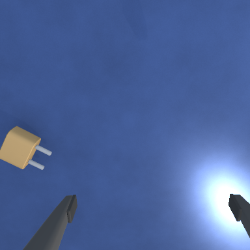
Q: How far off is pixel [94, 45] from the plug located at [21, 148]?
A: 12.0 cm
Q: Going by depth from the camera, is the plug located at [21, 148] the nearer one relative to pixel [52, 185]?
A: Yep
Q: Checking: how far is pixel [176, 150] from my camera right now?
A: 25.0 cm
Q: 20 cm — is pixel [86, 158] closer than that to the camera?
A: Nope
